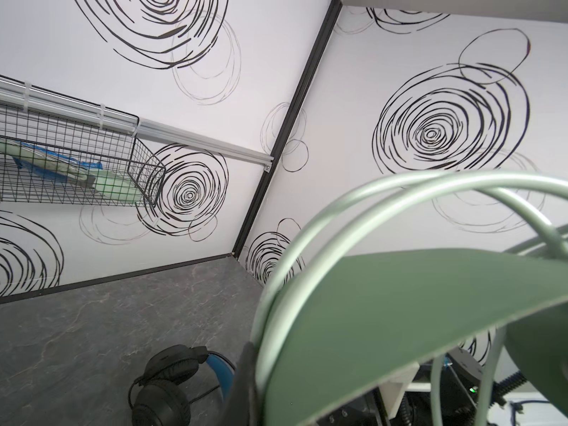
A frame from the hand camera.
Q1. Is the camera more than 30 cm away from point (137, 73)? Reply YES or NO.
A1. YES

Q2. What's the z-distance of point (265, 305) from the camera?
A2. Point (265, 305) sits about 8.3 cm away.

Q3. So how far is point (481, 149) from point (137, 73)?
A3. Best guess: 81.4 cm.

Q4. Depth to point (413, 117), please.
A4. The depth is 70.2 cm.

